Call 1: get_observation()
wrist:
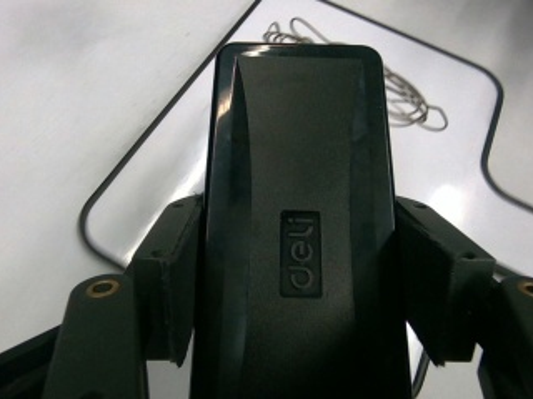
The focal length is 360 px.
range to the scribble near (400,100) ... 20.7 cm
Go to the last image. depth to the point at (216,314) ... 7.6 cm
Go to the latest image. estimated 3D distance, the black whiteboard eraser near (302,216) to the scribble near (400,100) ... 15.4 cm
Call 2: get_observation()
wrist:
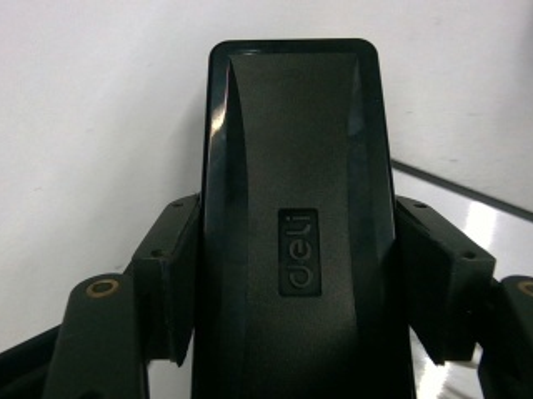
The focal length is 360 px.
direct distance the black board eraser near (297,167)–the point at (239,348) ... 4.2 cm
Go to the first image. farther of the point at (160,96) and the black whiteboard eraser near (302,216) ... the point at (160,96)
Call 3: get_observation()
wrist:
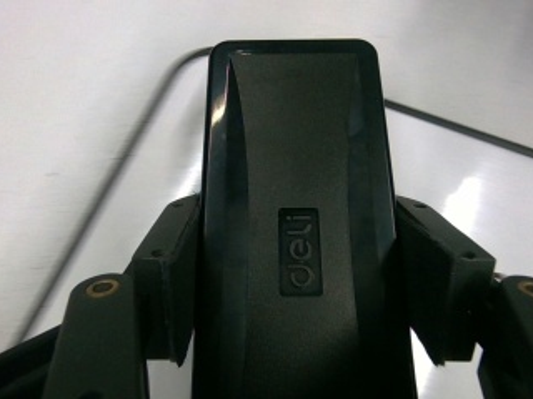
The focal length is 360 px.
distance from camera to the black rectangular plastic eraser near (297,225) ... 8.1 cm
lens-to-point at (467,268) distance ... 6.2 cm
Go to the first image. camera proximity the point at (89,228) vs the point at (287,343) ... the point at (287,343)
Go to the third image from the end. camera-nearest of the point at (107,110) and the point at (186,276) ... the point at (186,276)
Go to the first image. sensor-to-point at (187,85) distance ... 19.8 cm
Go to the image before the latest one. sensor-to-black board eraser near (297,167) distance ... 8.5 cm
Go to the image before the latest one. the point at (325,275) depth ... 7.8 cm
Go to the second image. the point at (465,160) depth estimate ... 12.9 cm
